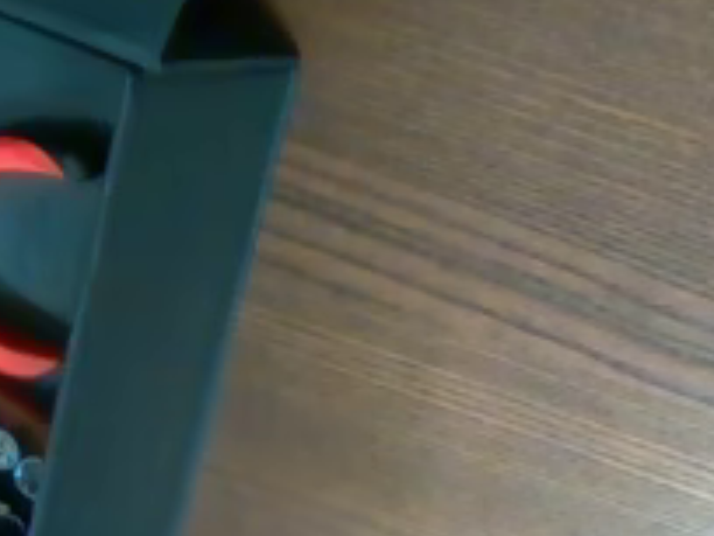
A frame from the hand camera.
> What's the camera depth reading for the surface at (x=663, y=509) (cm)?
Around 31.5 cm
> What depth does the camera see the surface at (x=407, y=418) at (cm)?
Around 33.5 cm
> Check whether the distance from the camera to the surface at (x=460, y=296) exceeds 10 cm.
Yes
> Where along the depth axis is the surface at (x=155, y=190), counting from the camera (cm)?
Around 27.4 cm
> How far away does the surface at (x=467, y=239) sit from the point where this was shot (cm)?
Around 31.7 cm
